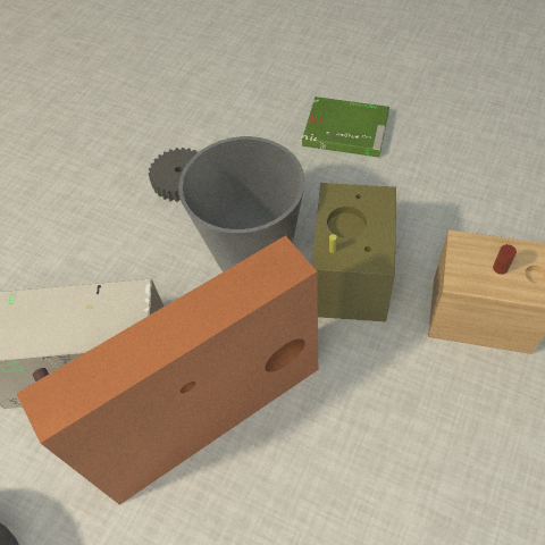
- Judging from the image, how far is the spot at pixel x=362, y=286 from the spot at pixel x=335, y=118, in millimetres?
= 215
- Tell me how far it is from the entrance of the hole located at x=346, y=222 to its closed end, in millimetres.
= 8
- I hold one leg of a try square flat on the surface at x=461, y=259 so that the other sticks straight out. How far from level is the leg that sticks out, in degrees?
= 90
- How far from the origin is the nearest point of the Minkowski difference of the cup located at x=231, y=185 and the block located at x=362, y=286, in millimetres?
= 12
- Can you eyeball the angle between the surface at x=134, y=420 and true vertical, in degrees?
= 0
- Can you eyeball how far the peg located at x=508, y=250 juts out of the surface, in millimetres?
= 21
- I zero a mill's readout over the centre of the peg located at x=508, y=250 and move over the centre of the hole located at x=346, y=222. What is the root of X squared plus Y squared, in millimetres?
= 112
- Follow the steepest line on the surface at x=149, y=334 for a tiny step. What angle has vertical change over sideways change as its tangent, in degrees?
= 0
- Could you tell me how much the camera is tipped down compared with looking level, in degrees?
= 57
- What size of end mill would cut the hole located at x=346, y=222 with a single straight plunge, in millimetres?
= 29
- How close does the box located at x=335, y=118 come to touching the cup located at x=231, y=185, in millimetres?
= 90
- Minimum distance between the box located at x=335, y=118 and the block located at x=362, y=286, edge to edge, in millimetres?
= 93
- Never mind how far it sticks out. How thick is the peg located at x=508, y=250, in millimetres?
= 11
